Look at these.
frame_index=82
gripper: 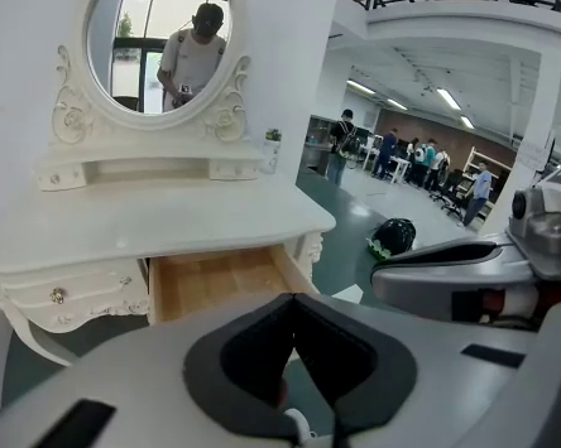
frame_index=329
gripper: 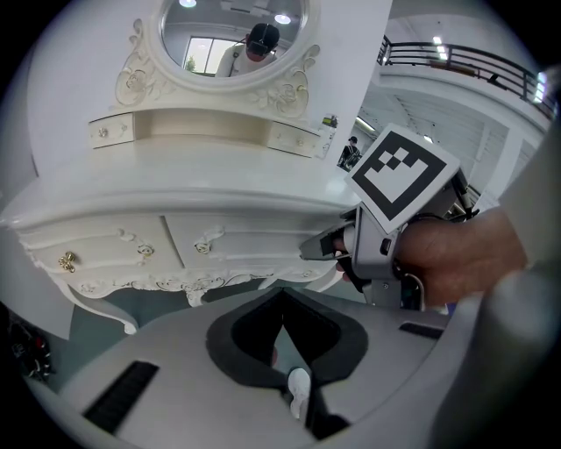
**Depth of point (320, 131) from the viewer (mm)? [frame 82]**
Approx. 3833 mm.

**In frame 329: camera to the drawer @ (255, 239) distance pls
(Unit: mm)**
Approx. 191 mm.

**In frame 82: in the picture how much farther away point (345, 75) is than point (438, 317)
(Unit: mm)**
Approx. 3308 mm.

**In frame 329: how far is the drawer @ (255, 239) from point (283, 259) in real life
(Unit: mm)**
Approx. 76 mm.

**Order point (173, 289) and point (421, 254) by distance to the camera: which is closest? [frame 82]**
Point (421, 254).

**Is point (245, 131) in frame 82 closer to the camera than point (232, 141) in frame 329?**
No.

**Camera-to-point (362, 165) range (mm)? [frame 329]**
Approx. 93 mm.

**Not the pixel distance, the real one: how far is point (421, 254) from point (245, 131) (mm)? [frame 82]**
Approx. 694 mm.

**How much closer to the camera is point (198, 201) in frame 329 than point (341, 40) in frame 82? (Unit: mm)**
2155 mm.

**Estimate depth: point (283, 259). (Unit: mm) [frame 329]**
Approx. 240 mm.

